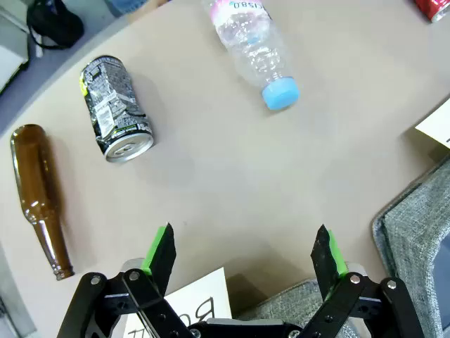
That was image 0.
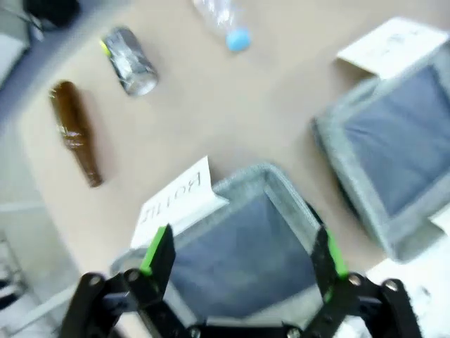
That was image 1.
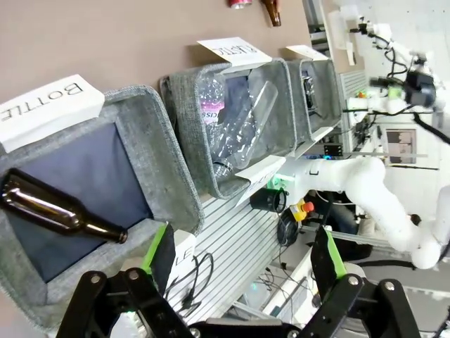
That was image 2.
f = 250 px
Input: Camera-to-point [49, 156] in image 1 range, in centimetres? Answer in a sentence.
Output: As far as I can tell, point [49, 156] in image 1 is 34.1cm from the camera.
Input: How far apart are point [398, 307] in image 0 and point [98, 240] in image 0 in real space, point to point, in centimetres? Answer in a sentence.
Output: The vector from point [398, 307] in image 0 to point [98, 240] in image 0 has a length of 23.7cm.
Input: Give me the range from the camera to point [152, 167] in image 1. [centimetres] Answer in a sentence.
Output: The distance from the camera to point [152, 167] in image 1 is 33.3cm.
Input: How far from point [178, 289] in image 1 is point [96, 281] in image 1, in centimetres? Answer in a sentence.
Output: The Euclidean distance from point [96, 281] in image 1 to point [178, 289] in image 1 measures 26.5cm.
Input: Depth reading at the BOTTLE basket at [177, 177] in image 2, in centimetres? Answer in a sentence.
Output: Seen from the camera, the BOTTLE basket at [177, 177] in image 2 lies at a depth of 36.5cm.
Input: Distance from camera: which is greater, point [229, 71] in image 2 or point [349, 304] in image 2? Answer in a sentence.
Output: As for point [229, 71] in image 2 and point [349, 304] in image 2, the farther away is point [229, 71] in image 2.
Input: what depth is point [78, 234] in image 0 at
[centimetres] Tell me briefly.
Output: The camera is separated from point [78, 234] in image 0 by 22.0cm.
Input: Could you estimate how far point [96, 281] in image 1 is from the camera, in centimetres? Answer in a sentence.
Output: The image puts point [96, 281] in image 1 at a depth of 9.2cm.
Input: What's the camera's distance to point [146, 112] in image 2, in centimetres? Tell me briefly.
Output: Point [146, 112] in image 2 appears at a camera distance of 34.1cm.
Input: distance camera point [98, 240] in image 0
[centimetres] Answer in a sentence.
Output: Seen from the camera, point [98, 240] in image 0 lies at a depth of 21.9cm.
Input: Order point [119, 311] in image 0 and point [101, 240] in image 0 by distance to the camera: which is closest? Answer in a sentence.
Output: The nearer to the camera, of point [119, 311] in image 0 and point [101, 240] in image 0, is point [119, 311] in image 0.
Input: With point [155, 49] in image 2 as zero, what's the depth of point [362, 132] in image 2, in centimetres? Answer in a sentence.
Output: The front-to-back separation from point [155, 49] in image 2 back to point [362, 132] in image 2 is 127.1cm.
